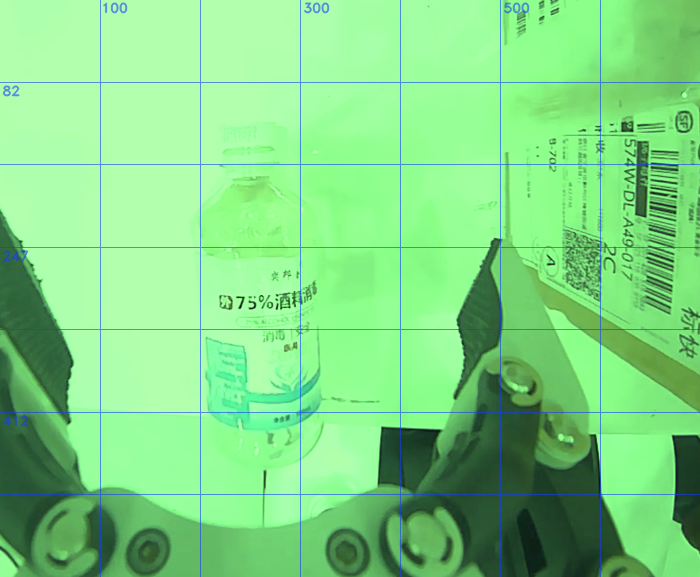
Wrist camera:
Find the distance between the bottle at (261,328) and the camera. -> The camera is 9.1 inches from the bottle at (261,328).
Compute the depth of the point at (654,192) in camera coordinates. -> About 6.9 inches from the camera.
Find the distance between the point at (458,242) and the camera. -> I'd estimate 11.7 inches.
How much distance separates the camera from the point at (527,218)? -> I'd say 10.5 inches.
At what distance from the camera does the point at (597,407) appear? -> Somewhere near 13.7 inches.
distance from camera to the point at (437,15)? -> 9.9 inches or so.
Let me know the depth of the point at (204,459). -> Estimated at 39.6 inches.
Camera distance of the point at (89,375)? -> Roughly 11.5 inches.
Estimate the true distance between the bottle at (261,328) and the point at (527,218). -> It's about 6.0 inches.
